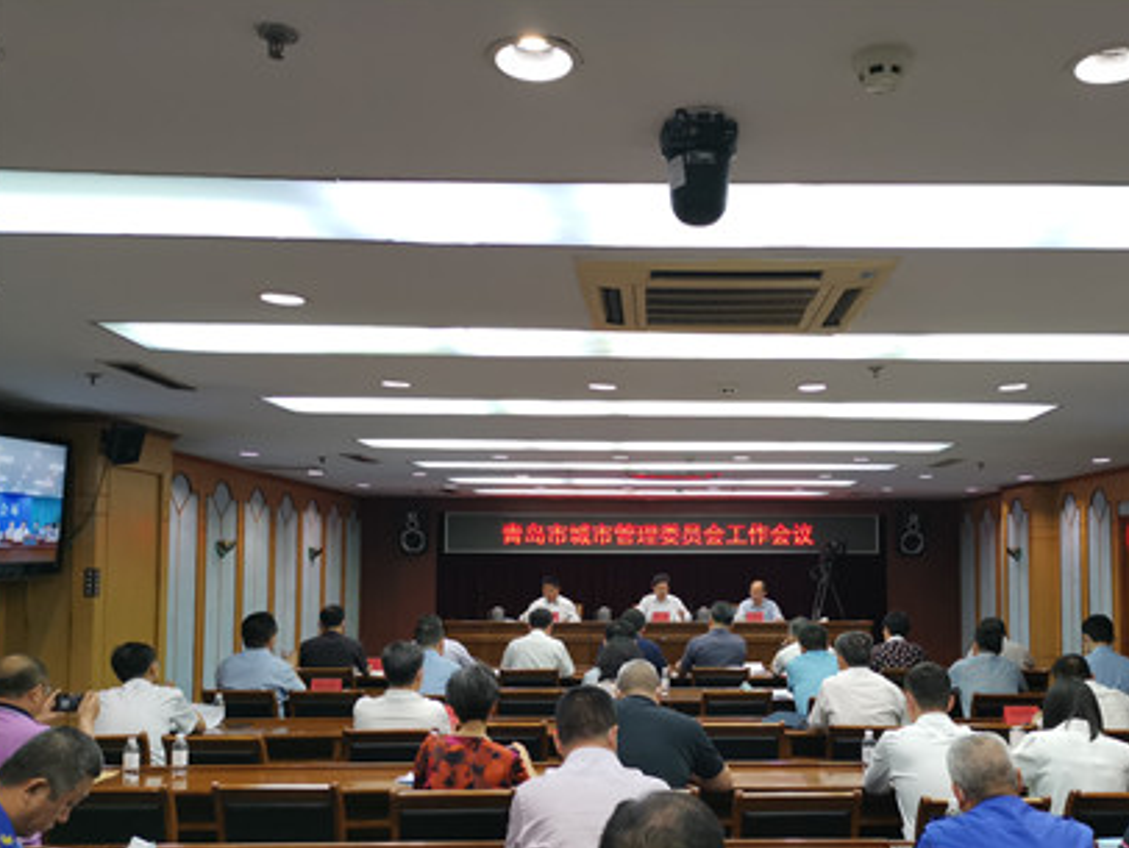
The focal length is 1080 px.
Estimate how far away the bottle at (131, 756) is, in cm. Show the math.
Edge pixels: (132, 736), (130, 781)
Actual span ≈ 19.0 cm
Span in the image = sqrt((132 - 130)^2 + (781 - 736)^2) = 45 px
Depth = focal length * actual span / span in the image = 1080 * 19.0 / 45 = 456.0 cm
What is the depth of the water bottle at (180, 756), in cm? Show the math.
Edge pixels: (180, 733), (178, 778)
Actual span ≈ 19.9 cm
Span in the image = sqrt((180 - 178)^2 + (778 - 733)^2) = 45 px
Depth = focal length * actual span / span in the image = 1080 * 19.9 / 45 = 477.6 cm
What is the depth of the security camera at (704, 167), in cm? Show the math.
Edge pixels: (703, 106), (684, 225)
Actual span ≈ 23.7 cm
Span in the image = sqrt((703 - 684)^2 + (225 - 106)^2) = 121 px
Depth = focal length * actual span / span in the image = 1080 * 23.7 / 121 = 211.5 cm
